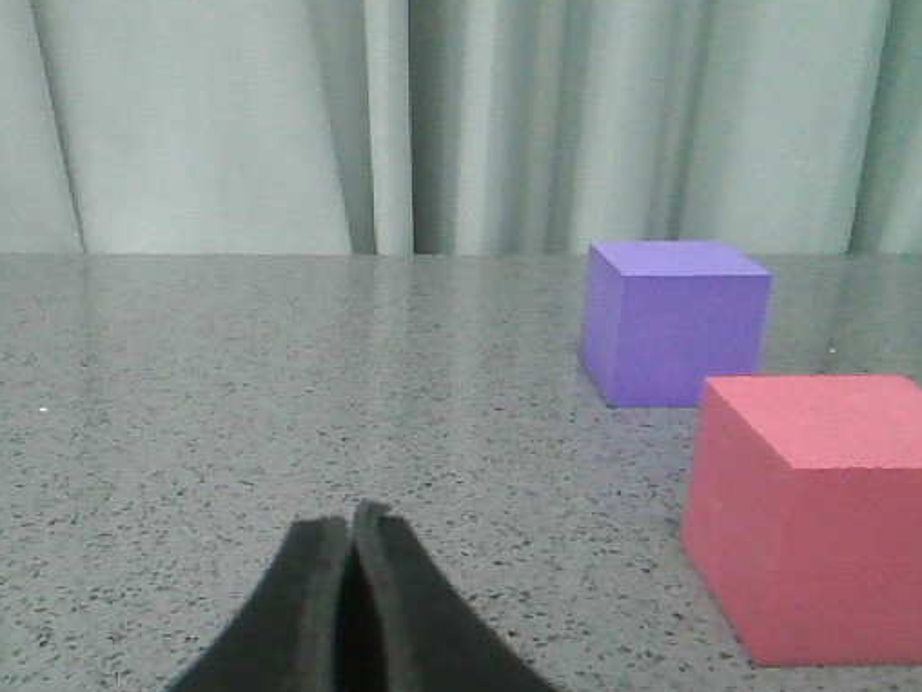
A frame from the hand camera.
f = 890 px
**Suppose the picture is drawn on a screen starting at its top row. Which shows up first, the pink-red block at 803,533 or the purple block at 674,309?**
the purple block

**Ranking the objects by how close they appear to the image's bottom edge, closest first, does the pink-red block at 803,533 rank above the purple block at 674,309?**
yes

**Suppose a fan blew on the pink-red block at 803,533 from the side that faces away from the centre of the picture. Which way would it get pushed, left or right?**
left

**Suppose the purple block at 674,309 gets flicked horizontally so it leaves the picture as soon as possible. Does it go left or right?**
right

